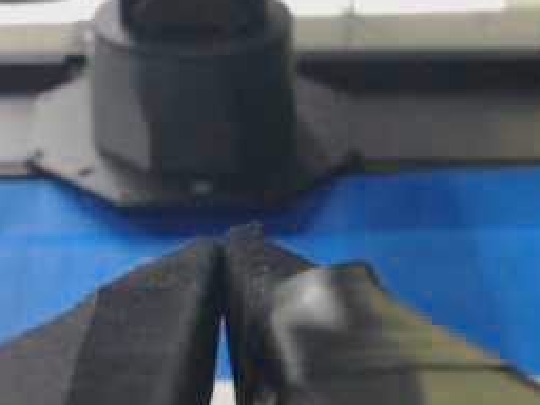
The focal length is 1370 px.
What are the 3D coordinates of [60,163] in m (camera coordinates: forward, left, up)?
(0.799, 0.123, 0.023)

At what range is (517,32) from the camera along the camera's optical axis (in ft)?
4.41

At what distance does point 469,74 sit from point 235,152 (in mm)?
237

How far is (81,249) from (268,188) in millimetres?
117

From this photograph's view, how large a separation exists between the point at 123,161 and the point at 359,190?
0.458ft

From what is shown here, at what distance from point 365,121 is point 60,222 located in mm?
229

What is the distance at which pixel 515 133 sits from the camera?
0.88 meters

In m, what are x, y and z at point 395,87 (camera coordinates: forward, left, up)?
(0.942, -0.085, 0.078)

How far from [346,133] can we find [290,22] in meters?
0.10

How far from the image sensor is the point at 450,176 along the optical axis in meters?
0.83

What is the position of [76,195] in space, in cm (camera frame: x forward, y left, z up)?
(79.3, 11.2, 0.4)

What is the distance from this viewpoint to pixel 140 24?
0.74 metres

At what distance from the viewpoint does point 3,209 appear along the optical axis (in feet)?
2.54

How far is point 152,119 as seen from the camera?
76.8cm

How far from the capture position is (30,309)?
688 mm

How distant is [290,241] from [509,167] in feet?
0.54

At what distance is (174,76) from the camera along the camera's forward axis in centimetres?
74.5

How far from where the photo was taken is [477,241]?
763 mm
